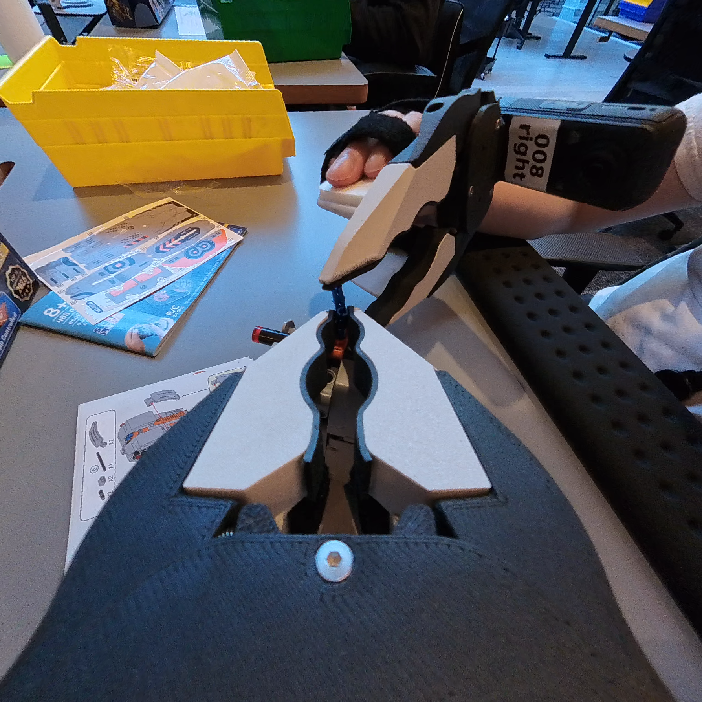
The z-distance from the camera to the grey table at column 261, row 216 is 15.0 inches.
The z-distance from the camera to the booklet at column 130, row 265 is 12.2 inches.
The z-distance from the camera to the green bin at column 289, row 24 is 24.4 inches.
